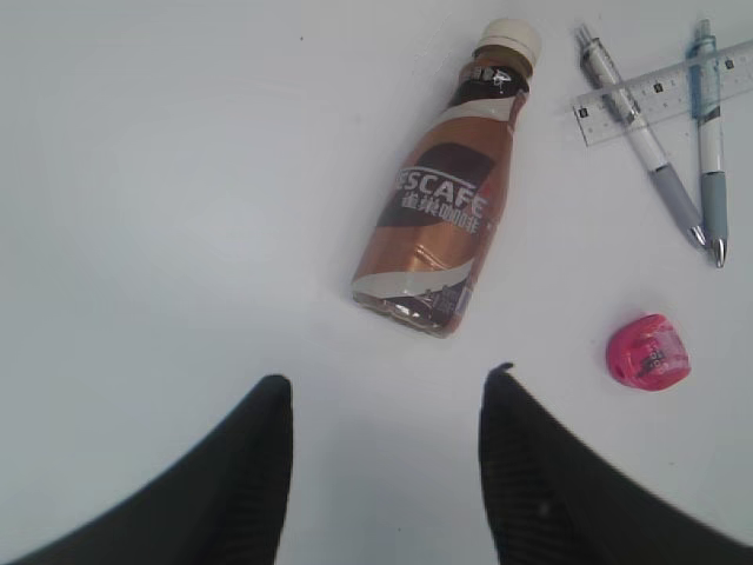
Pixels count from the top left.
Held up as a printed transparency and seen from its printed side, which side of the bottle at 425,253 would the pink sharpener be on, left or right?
right

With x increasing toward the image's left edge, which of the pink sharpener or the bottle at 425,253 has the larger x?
the bottle

